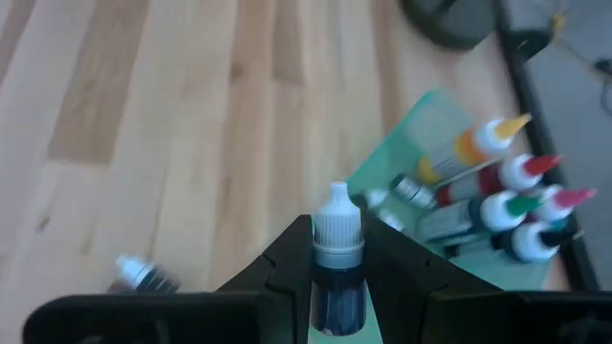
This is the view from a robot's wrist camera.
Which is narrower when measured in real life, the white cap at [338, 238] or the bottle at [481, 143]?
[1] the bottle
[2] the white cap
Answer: [2] the white cap
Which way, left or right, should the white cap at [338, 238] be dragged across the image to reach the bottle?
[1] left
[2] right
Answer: [2] right
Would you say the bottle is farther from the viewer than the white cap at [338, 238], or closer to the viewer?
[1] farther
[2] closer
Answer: [1] farther
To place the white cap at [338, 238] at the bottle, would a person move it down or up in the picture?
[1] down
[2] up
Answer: [2] up
